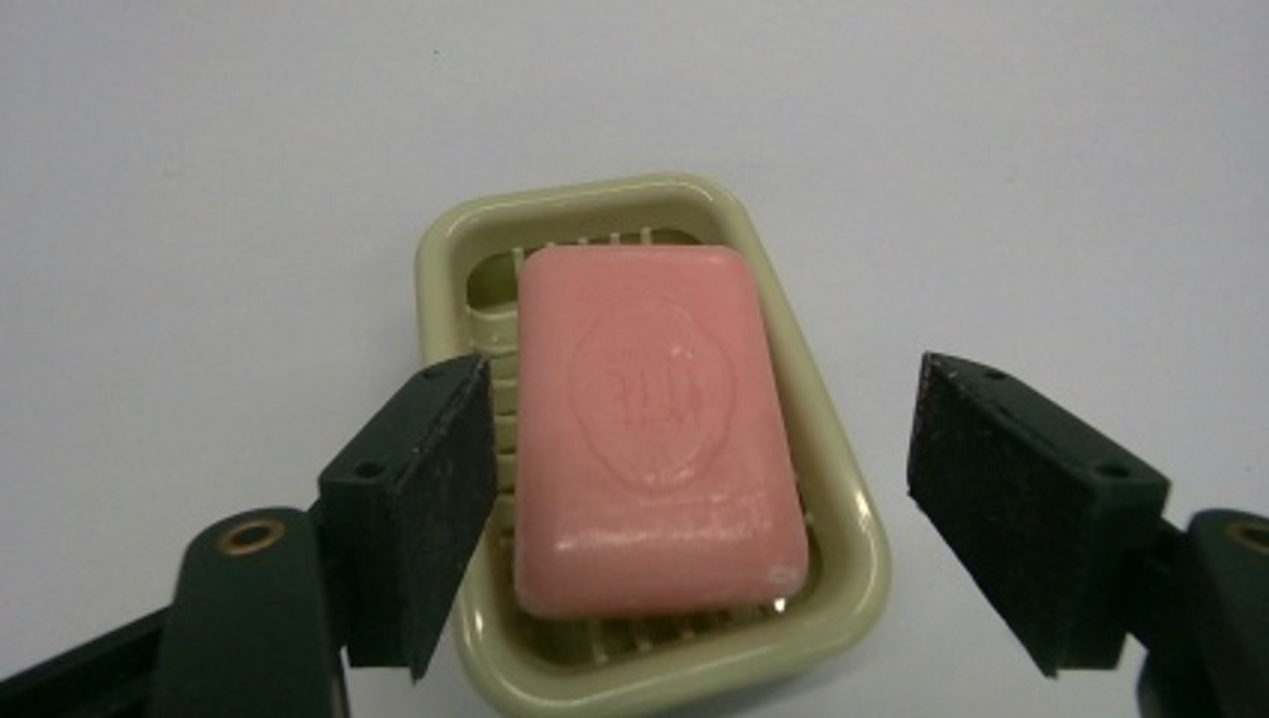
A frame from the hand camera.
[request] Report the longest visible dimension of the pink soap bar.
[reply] 7.4 cm
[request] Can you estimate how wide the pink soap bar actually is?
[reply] 5.0 cm
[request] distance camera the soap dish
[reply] 11.5 cm
